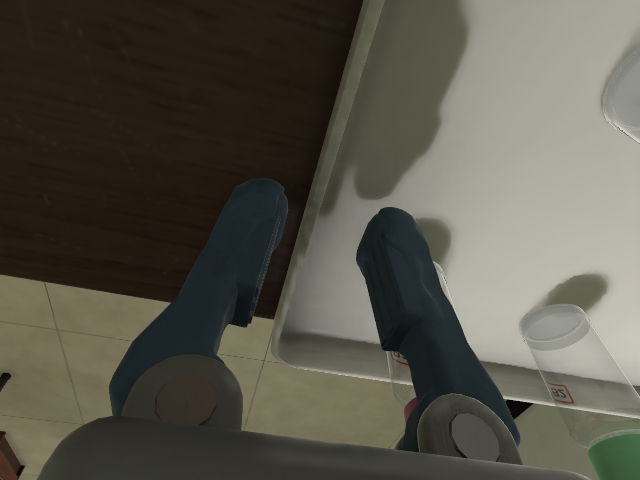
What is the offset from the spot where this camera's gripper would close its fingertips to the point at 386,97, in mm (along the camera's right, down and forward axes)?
(20, -41, 2)

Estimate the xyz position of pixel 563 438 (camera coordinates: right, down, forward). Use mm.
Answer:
(926, 755, 1480)

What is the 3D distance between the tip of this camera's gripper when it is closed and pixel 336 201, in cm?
3.0

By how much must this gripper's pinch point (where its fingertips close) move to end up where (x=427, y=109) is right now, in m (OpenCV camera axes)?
(0.034, -0.038, 0.004)

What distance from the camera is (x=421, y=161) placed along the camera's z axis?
0.139m

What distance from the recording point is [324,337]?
0.203 metres

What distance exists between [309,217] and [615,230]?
5.00 inches

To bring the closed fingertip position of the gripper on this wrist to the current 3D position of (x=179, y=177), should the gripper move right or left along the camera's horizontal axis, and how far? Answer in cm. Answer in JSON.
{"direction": "left", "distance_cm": 5.4}

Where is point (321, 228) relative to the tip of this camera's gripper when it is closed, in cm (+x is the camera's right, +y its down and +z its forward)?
(-0.1, 0.0, 3.6)

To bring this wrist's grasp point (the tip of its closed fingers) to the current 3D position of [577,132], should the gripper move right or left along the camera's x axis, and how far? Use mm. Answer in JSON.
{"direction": "right", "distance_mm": 86}

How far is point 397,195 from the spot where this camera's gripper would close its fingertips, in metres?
0.040

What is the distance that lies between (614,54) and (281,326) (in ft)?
0.492

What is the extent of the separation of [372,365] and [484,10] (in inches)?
6.24

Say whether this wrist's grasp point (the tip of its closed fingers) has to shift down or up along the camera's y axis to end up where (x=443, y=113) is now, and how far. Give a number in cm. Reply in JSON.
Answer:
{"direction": "up", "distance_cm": 3.7}

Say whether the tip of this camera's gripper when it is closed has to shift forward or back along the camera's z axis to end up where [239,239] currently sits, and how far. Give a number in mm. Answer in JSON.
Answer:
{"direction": "back", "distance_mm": 28}

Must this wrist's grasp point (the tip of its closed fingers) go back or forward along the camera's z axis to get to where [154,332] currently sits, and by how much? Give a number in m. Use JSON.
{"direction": "back", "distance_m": 0.052}

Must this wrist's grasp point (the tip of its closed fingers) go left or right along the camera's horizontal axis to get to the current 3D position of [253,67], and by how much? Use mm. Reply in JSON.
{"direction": "left", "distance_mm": 22}

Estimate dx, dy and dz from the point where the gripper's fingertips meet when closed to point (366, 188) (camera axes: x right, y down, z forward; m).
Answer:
(0.016, -0.015, 0.024)

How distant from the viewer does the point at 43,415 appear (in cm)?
193.0

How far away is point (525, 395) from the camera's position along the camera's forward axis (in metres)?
0.210
